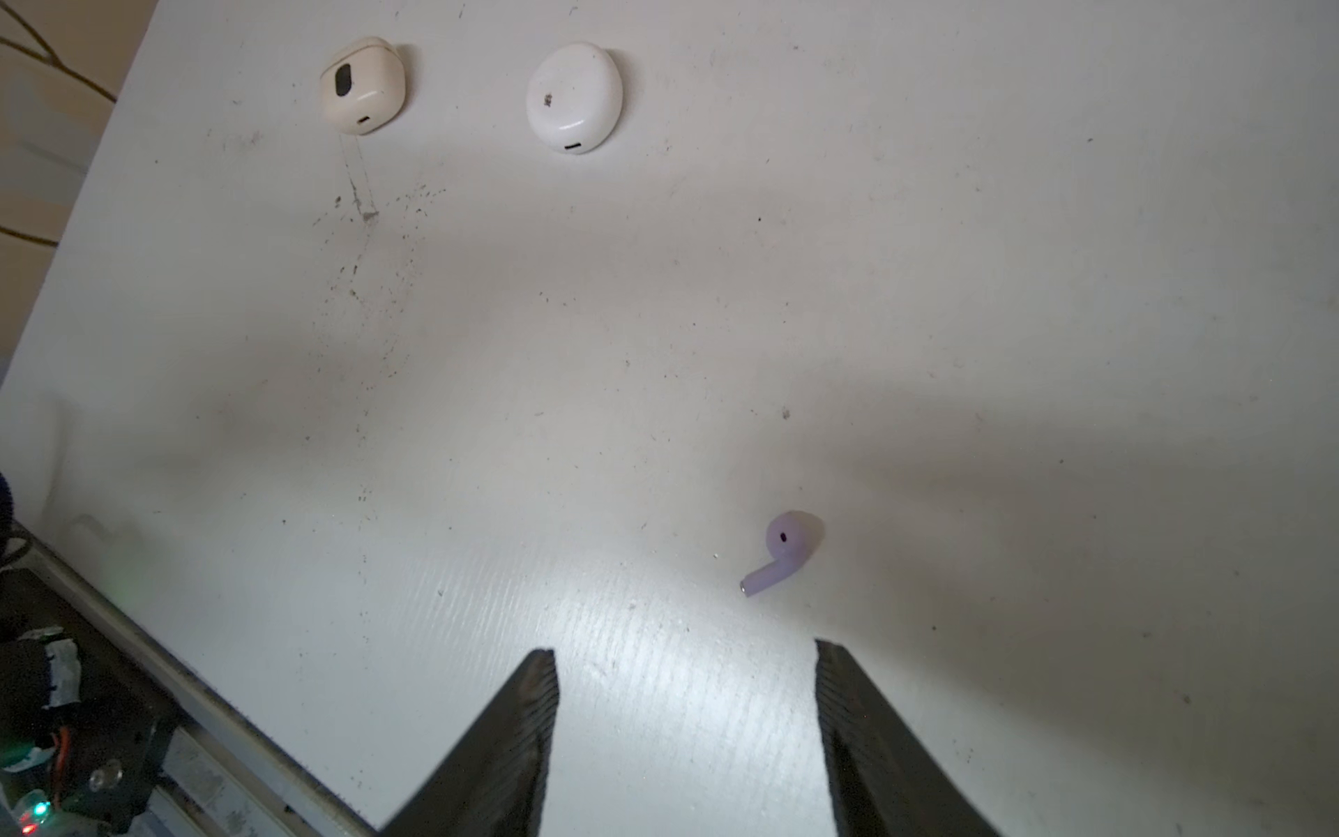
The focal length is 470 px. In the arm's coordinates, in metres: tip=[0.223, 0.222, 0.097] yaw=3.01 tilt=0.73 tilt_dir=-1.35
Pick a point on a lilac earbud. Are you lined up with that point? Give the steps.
Lilac earbud: at (788, 538)
Spot straight below the gripper: (751, 603)
Offset right in the image ≈ 0.015 m
Offset up in the image ≈ 0.023 m
Image right, in the arm's axes = (cos(yaw), sin(yaw)) = (cos(3.01), sin(3.01)) = (-0.991, 0.131)
Image up, in the arm's axes = (-sin(yaw), cos(yaw)) = (-0.131, -0.991)
Move = offset right * image right + offset up * image up = 0.015 * (-0.991, 0.131) + 0.023 * (-0.131, -0.991) = (-0.018, -0.021) m
Goal = tip + move = (0.223, 0.222) + (-0.018, -0.021) = (0.205, 0.201) m
Distance to move = sqrt((-0.018)^2 + (-0.021)^2) = 0.028 m
Lined up (within 0.02 m)? 0.028 >= 0.02, so no
